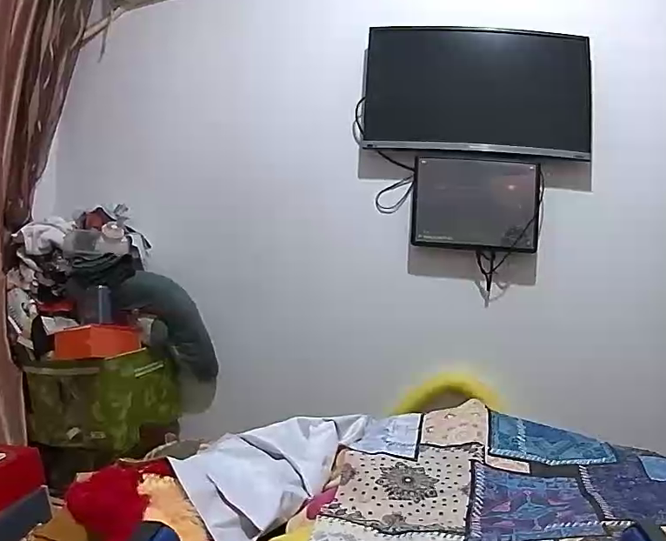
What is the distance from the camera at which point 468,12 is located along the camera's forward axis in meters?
1.720

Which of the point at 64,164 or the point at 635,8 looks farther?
the point at 64,164

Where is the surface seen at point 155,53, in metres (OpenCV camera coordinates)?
(-0.756, -0.937, 2.044)

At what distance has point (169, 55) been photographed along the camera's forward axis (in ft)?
6.646

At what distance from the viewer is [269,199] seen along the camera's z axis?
6.288ft

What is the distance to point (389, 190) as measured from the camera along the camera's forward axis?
180.9cm

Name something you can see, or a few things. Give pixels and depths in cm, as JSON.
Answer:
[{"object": "white cloth", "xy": [269, 477], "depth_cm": 85.5}, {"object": "patchwork quilt", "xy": [582, 512], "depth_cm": 67.5}, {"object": "red plush toy", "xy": [121, 512], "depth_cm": 65.9}, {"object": "television", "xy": [477, 90], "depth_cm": 166.4}]

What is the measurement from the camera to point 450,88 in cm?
168.6

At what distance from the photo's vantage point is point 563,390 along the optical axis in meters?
1.666

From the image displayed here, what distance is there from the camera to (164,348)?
72.63 inches

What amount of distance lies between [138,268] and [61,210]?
66.4 cm

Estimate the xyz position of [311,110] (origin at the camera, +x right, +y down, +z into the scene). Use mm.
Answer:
(-86, -578, 1870)

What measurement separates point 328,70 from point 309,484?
4.802 ft

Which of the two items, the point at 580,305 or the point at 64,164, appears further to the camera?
the point at 64,164

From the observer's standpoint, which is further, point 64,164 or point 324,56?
point 64,164

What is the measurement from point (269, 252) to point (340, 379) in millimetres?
520

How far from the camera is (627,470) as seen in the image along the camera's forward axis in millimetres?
827

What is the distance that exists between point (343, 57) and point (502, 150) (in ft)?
2.176
